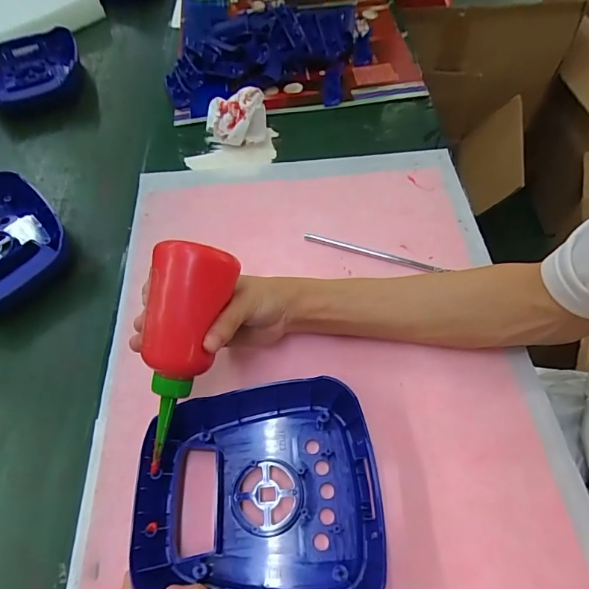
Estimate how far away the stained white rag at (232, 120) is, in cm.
55.0
